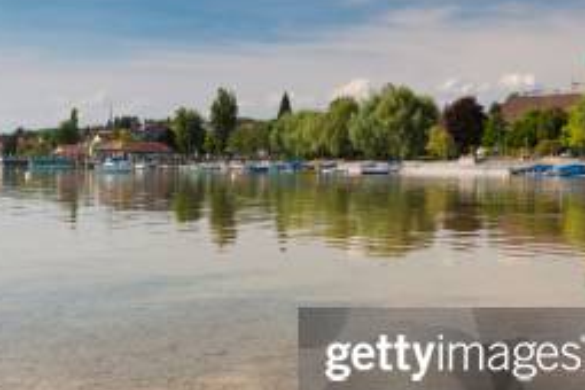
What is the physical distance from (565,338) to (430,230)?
2560cm

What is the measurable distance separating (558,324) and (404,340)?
13.3ft

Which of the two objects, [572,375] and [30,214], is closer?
[572,375]

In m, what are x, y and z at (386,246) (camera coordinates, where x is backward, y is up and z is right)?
(-35.80, -1.96, 3.45)

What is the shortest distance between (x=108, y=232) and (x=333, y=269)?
56.6 feet

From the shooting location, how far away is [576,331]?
738 inches

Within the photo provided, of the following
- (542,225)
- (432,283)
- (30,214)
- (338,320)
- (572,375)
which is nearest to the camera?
(572,375)

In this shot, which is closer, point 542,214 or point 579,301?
point 579,301

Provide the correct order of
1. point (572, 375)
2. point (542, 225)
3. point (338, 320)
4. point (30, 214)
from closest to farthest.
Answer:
1. point (572, 375)
2. point (338, 320)
3. point (542, 225)
4. point (30, 214)

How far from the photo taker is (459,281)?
2566cm

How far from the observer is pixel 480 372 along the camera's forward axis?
14.7 m

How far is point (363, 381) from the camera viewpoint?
1451 cm

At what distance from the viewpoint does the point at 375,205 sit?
68574mm

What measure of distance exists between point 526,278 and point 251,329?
34.7 ft

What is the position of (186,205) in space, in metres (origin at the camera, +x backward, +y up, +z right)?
(-68.57, -0.79, -7.81)

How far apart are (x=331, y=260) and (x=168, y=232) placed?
13.7 metres

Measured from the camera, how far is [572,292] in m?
23.8

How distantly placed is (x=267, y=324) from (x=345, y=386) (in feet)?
15.9

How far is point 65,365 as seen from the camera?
14987mm

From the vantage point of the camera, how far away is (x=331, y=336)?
18.0 metres

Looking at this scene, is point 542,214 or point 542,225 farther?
point 542,214

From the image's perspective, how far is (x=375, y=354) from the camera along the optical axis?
53.5ft

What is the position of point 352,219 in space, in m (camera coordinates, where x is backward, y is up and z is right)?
(-52.52, -1.37, 3.20)
